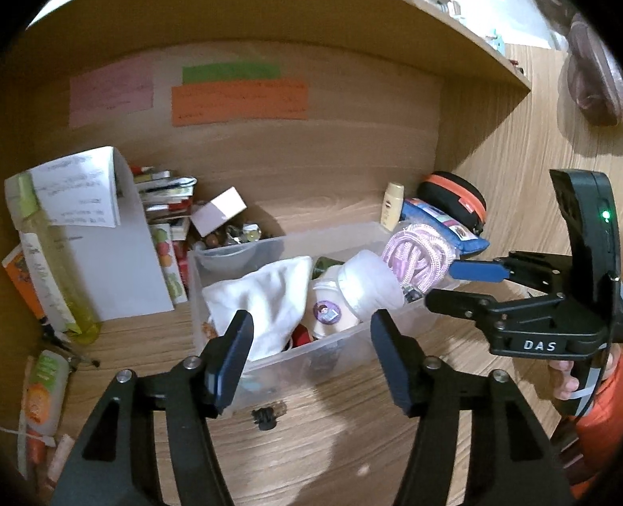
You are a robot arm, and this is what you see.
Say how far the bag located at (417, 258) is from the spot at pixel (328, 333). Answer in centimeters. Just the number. 12.6
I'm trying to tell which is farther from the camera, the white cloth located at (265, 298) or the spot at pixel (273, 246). spot at pixel (273, 246)
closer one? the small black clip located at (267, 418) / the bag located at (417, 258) small black clip
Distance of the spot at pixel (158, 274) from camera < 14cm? No.
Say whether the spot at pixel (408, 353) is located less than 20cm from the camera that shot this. Yes.
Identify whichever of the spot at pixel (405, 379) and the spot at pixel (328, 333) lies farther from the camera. spot at pixel (328, 333)
